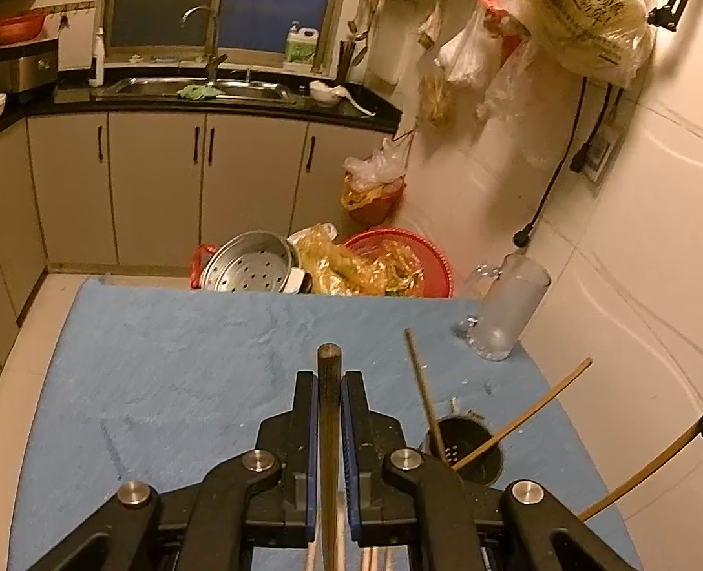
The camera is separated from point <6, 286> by 101.7 cm.
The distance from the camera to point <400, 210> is 139.4 cm.
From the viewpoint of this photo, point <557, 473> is 43.4 cm away.
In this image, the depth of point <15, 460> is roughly 78.1 cm.
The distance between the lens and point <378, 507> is 6.9 cm.
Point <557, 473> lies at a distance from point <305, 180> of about 130.4 cm.
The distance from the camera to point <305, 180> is 147.1 cm.
